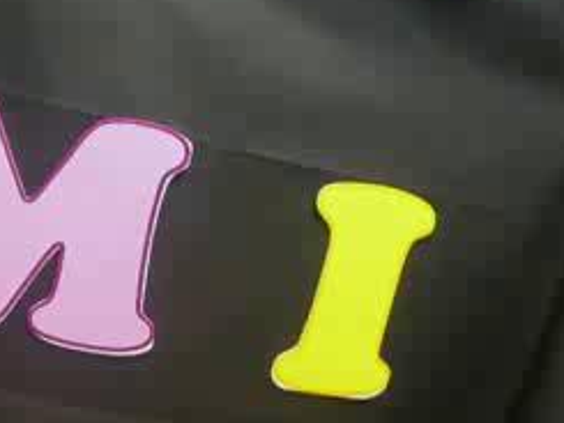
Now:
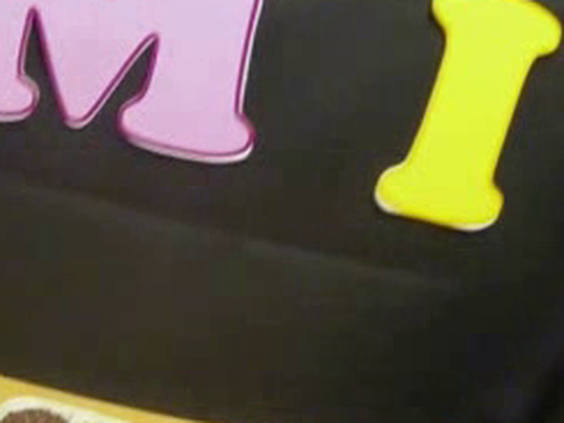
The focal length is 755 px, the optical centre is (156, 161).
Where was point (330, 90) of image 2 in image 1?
[224, 286]
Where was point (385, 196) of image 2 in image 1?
[280, 376]
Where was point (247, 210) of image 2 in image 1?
[153, 396]
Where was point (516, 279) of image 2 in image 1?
out of view
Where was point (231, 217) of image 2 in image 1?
[138, 403]
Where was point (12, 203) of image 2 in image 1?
out of view
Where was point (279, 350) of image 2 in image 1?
out of view
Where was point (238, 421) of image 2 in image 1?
out of view
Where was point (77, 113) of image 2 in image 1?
out of view
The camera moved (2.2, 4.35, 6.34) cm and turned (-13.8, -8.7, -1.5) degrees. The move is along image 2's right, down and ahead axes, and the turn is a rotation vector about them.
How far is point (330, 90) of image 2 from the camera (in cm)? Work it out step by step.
In image 1: (224, 286)
Lens distortion: too large to triangulate
Depth ≈ 78.4 cm
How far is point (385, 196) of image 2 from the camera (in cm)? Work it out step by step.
In image 1: (280, 376)
Lens distortion: too large to triangulate
Depth ≈ 80.7 cm
